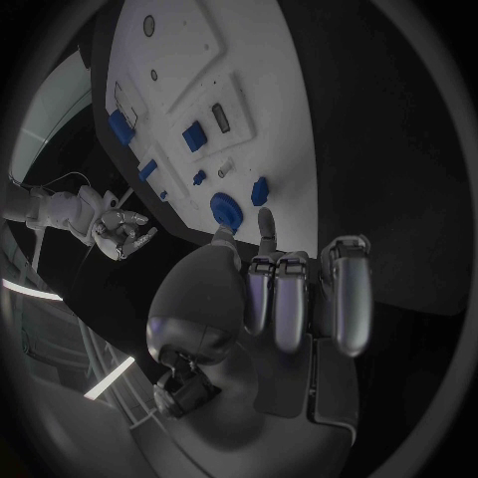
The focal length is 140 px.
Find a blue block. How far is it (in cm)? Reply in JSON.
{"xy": [194, 136], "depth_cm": 11.9}
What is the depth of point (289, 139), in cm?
9.9
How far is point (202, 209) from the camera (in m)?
0.264
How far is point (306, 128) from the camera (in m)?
0.086
